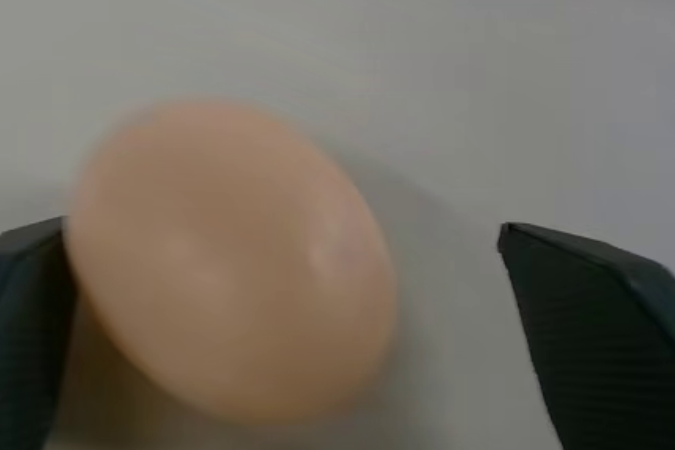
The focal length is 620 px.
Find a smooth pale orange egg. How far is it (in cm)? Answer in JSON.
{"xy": [230, 257], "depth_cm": 8.0}
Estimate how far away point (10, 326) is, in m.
0.069
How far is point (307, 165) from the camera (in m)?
0.090
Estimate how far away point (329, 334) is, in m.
0.081
